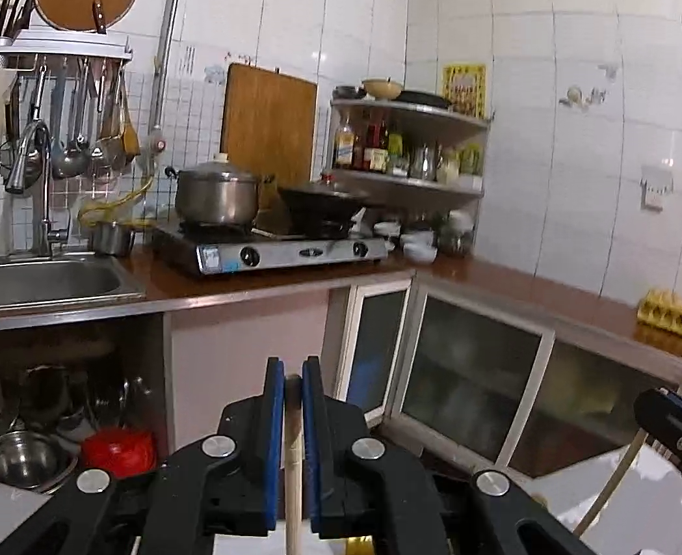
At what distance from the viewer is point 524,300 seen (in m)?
1.208

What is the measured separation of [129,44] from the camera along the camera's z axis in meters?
1.037

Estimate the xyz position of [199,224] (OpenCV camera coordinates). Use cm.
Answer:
(-39.4, -15.0, 106.9)

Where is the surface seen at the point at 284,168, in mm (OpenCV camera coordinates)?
(-227, -451, 1604)

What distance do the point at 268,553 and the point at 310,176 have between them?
1604 mm

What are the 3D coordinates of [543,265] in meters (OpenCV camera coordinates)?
(0.913, -0.049, 1.640)

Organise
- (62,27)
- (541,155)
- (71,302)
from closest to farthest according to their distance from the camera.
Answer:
(71,302), (62,27), (541,155)

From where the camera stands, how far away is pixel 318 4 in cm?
152.3

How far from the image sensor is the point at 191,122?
1.285 metres

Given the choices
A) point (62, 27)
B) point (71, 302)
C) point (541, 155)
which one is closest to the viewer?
point (71, 302)

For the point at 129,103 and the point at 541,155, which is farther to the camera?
the point at 541,155

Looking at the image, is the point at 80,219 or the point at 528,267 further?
the point at 528,267

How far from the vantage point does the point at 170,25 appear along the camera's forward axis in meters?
1.097

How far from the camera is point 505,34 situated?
5.200 ft

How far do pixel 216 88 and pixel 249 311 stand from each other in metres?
0.867

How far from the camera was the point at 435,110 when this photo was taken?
63.04 inches

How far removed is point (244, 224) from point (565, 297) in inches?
45.43

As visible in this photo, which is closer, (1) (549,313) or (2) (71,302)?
(2) (71,302)

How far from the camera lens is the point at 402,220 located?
2025 mm

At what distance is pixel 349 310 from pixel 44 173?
1.015 metres

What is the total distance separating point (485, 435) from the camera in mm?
1304

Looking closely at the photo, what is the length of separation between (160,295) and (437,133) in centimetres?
150.5

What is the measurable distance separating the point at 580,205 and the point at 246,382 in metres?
1.486
